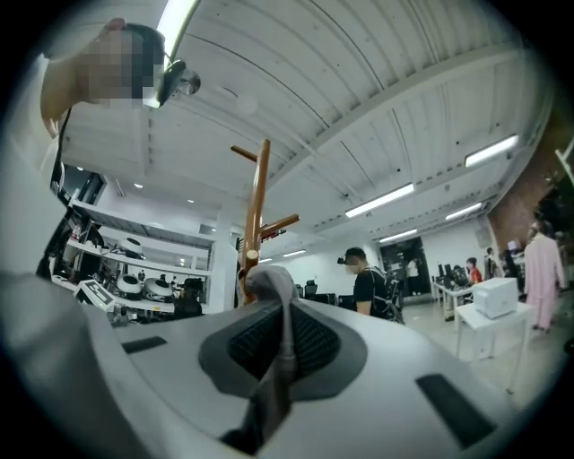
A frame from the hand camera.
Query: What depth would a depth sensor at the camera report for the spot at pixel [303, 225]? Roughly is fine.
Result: Close to 3.5 metres.
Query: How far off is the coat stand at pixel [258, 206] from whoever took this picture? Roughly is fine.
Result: That's 0.3 metres.
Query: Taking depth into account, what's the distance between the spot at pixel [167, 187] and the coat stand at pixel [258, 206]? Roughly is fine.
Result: Estimated: 2.9 metres.
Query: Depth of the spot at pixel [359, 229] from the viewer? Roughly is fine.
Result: Approximately 3.8 metres.
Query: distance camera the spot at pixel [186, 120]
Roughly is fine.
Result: Roughly 1.0 metres from the viewpoint.
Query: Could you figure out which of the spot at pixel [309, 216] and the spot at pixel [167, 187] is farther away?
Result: the spot at pixel [309, 216]
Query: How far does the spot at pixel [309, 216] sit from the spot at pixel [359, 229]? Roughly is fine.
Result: Roughly 1.8 metres in a straight line.
